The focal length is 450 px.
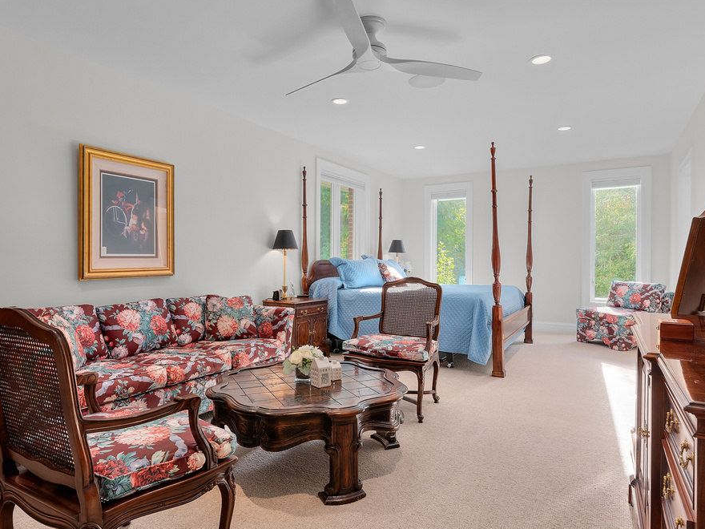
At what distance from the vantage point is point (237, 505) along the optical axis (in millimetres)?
2085

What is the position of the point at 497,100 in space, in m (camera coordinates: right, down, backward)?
(1.29, -1.47, -4.12)

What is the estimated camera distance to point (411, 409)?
348cm

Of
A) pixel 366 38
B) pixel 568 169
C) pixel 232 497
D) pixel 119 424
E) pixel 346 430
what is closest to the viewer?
pixel 119 424

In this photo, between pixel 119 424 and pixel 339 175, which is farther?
pixel 339 175

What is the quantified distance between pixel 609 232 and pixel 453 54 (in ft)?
15.9

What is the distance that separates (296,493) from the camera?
2.20 meters

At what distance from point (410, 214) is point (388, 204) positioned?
0.69m

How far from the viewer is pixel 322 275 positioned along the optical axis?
17.8 ft

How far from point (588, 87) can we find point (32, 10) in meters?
4.04

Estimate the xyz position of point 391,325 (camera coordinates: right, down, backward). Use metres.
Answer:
(0.34, 0.53, -3.99)

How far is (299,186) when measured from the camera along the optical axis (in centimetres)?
546

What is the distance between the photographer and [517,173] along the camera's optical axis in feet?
24.1

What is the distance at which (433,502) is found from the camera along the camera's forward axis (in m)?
2.15

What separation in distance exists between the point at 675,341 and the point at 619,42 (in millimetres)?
2506

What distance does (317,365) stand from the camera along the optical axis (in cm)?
246

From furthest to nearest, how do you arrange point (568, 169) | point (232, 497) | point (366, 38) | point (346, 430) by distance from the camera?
point (568, 169), point (366, 38), point (346, 430), point (232, 497)

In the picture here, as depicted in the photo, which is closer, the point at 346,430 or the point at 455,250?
the point at 346,430

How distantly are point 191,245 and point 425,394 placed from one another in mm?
2436

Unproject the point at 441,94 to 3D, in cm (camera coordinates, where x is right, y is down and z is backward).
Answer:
(77, -147, -394)

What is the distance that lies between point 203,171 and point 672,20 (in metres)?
3.64

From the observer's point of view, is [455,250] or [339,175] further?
[455,250]

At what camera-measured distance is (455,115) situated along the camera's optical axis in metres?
4.53
